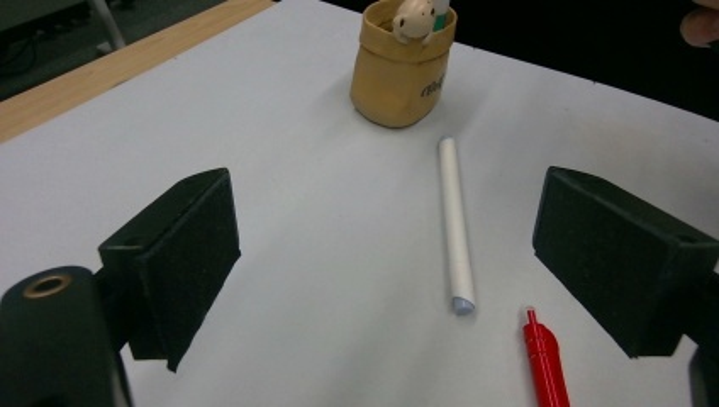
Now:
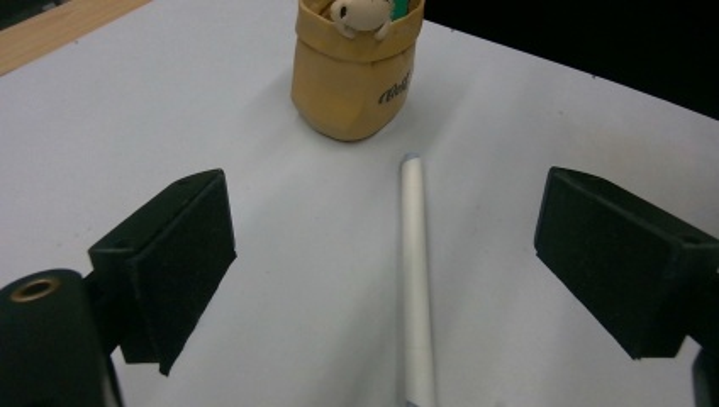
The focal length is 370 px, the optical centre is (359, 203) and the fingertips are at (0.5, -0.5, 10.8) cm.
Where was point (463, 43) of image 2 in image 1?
[483, 58]
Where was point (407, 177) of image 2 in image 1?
[444, 153]
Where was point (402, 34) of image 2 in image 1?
[441, 42]
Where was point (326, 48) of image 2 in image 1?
[384, 52]
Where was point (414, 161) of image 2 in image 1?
[449, 141]
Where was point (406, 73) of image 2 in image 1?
[441, 74]
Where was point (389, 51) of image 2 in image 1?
[431, 54]
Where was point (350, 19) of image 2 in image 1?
[405, 28]
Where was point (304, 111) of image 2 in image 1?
[359, 105]
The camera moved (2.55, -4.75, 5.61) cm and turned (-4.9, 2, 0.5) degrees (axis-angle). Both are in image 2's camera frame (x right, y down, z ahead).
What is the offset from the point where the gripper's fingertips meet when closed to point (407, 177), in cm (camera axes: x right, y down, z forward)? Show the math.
In image 1: (444, 153)
Lens distortion: small
Corrected for the turn = (444, 153) rotated by (4.9, -2, -0.5) degrees = (431, 120)
Parallax in y = 120 − 177 = -57 px
Pixels from centre = 120 − 203 = -83 px
Depth = (focal length × move down − pixels from centre × move ahead) / parallax = (370 × (-4.75) − (-83) × 5.61) / (-57) = (-1757.5 − (-465.63)) / (-57) = -1291.87 / (-57) = 22.7 cm
Right of the camera = (x − centre x) × depth / focal length = (407 − 359) × 22.7 / 370 = 2.9 cm
Down from the camera = (y − centre y) × depth / focal length = (177 − 203) × 22.7 / 370 = -1.6 cm
From the fingertips = (right, down, depth) − fingertips = (2.9, -1.6, 22.7) − (0.5, -0.5, 10.8) = (2.4, -1.1, 11.9) cm
Between the fingers? no
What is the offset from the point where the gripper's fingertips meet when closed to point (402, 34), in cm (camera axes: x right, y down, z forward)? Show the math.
In image 1: (441, 42)
Lens distortion: small
Corrected for the turn = (441, 42) rotated by (4.9, -2, -0.5) degrees = (429, 3)
Parallax in y = 3 − 34 = -31 px
Pixels from centre = 3 − 203 = -200 px
Depth = (focal length × move down − pixels from centre × move ahead) / parallax = (370 × (-4.75) − (-200) × 5.61) / (-31) = (-1757.5 − (-1122)) / (-31) = -635.5 / (-31) = 20.5 cm
Right of the camera = (x − centre x) × depth / focal length = (402 − 359) × 20.5 / 370 = 2.4 cm
Down from the camera = (y − centre y) × depth / focal length = (34 − 203) × 20.5 / 370 = -9.4 cm
From the fingertips = (right, down, depth) − fingertips = (2.4, -9.4, 20.5) − (0.5, -0.5, 10.8) = (1.9, -8.9, 9.7) cm
Between the fingers? no
